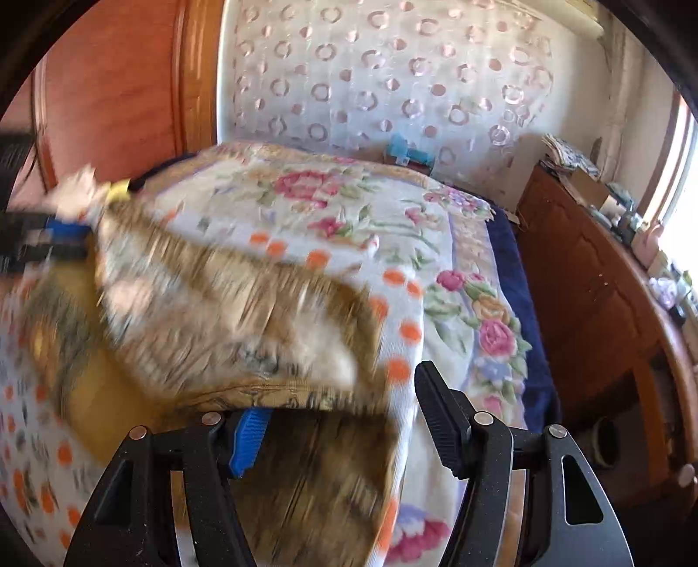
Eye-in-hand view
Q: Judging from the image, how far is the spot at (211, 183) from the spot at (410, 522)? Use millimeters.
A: 1102 millimeters
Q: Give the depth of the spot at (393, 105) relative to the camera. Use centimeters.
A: 144.5 centimeters
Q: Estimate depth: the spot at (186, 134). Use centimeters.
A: 94.9 centimeters
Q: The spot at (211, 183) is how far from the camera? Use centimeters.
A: 83.0 centimeters
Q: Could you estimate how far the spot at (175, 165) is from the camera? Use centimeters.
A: 86.8 centimeters
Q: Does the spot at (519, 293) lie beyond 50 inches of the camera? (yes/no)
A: no
